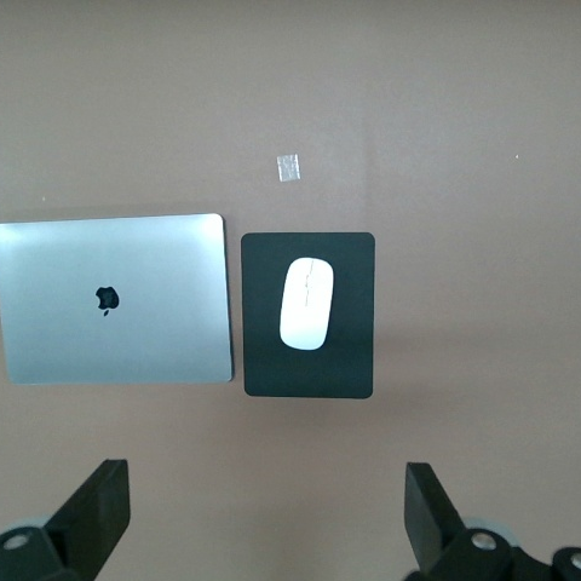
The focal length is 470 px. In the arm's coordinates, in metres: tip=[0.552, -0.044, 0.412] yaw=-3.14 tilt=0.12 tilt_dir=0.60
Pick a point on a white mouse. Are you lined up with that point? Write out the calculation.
White mouse: at (306, 305)
Where the gripper would land: (323, 294)
Offset right in the picture ≈ -0.020 m
Offset up in the picture ≈ -0.013 m
Picture right, in the arm's axes = (cos(yaw), sin(yaw)) = (cos(-3.14), sin(-3.14)) = (-1.000, -0.002)
Picture up, in the arm's axes = (-sin(yaw), cos(yaw)) = (0.002, -1.000)
Move = offset right × picture right + offset up × picture up = -0.020 × (-1.000, -0.002) + (-0.013) × (0.002, -1.000) = (0.020, 0.013) m
Goal = tip + move = (0.552, -0.044) + (0.020, 0.013) = (0.572, -0.031) m
Length of the move = √(0.020² + 0.013²) = 0.024 m
Lined up (within 0.02 m)? 0.024 ≥ 0.02, so no
